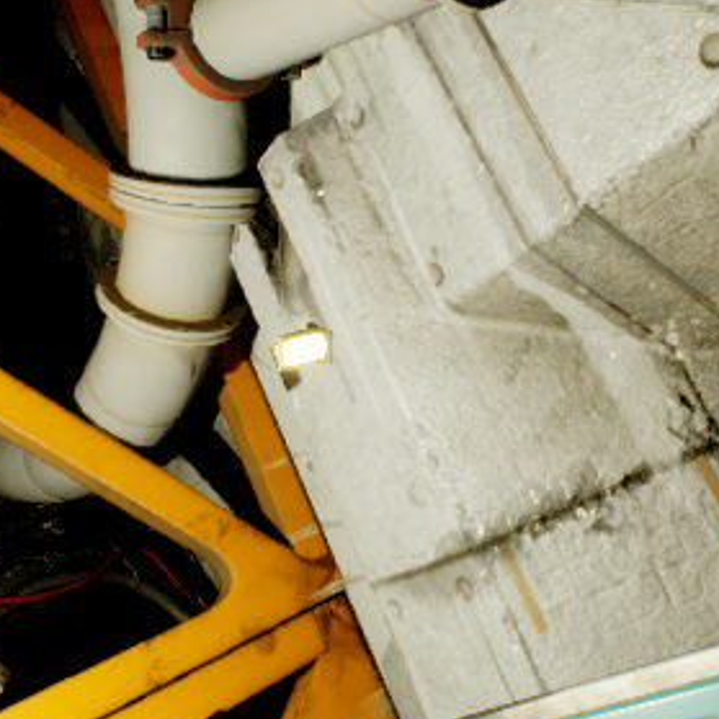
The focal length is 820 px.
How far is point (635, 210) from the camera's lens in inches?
84.2

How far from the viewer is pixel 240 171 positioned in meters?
3.22

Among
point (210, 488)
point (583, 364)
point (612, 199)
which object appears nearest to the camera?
point (612, 199)

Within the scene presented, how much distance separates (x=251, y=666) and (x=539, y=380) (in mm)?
1942

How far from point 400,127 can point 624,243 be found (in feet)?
2.74

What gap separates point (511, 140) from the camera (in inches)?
90.7

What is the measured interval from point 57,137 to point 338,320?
2183 millimetres

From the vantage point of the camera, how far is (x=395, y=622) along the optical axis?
3.06 meters

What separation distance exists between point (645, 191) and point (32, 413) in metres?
2.70

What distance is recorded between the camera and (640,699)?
2.10m

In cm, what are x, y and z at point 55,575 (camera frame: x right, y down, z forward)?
(-145, 101, 403)

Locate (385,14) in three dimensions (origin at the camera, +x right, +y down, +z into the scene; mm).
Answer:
(74, -1000, 2305)

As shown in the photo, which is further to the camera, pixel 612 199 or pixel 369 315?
pixel 369 315

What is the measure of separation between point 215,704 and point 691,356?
2.39 metres

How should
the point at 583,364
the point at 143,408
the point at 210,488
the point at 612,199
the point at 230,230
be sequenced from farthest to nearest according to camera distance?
the point at 210,488
the point at 143,408
the point at 230,230
the point at 583,364
the point at 612,199

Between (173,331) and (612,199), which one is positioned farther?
(173,331)

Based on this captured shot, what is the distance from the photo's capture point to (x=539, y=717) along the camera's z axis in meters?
2.37

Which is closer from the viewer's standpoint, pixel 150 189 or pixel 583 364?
pixel 583 364

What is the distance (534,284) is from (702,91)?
2.54ft

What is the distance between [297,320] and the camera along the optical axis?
310cm

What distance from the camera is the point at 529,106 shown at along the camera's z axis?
2229 mm

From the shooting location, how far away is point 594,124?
6.86ft

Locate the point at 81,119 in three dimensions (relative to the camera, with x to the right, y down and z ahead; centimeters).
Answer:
(-178, -155, 521)
